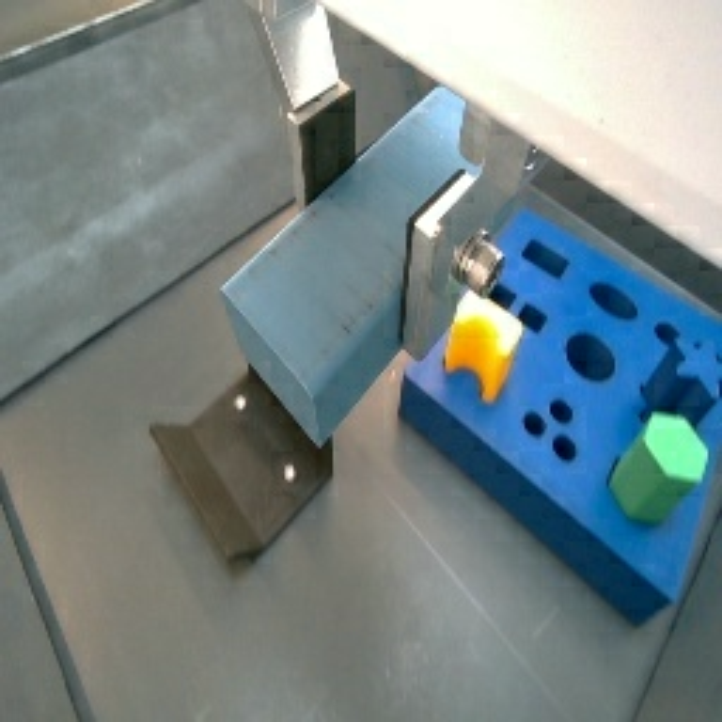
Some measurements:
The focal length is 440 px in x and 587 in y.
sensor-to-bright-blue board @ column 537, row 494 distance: 34 centimetres
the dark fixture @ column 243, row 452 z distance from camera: 40 centimetres
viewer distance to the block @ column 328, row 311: 12 centimetres
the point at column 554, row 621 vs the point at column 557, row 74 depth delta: 27 centimetres
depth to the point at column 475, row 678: 32 centimetres
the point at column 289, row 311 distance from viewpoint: 12 centimetres
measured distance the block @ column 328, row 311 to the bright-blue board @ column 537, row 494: 28 centimetres
